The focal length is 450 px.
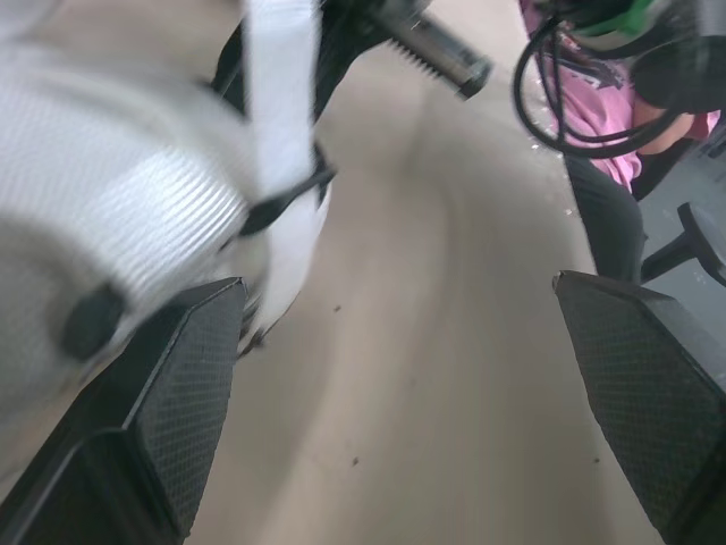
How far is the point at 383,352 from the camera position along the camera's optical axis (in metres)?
0.16

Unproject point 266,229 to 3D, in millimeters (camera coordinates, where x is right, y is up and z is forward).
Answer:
(-23, 9, 108)

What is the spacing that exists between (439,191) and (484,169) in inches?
1.98

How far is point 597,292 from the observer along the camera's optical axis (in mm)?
84

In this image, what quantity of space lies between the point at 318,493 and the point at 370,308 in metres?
0.07

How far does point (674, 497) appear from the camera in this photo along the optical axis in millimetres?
64

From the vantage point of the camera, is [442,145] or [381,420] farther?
[442,145]

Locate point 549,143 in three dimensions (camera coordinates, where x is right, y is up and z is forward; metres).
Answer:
(0.100, 0.067, 0.241)

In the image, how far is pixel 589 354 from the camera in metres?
0.09

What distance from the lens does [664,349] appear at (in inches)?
2.61

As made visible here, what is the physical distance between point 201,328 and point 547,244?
0.699 ft

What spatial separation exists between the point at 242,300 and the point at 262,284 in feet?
0.09

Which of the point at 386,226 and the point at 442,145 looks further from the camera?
the point at 442,145

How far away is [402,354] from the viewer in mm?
159

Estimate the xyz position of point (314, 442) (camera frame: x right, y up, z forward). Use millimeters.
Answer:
(-14, -49, 128)

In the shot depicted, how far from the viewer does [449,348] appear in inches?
6.66

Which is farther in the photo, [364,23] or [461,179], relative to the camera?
[461,179]

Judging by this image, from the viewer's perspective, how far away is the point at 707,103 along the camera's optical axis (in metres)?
0.25

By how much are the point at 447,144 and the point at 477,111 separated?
6.4cm

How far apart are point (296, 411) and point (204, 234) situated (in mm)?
64

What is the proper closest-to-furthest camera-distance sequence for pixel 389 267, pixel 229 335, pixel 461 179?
1. pixel 229 335
2. pixel 389 267
3. pixel 461 179

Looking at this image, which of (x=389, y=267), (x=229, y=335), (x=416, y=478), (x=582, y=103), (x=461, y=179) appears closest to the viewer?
(x=229, y=335)

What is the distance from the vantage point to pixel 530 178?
28.4 cm
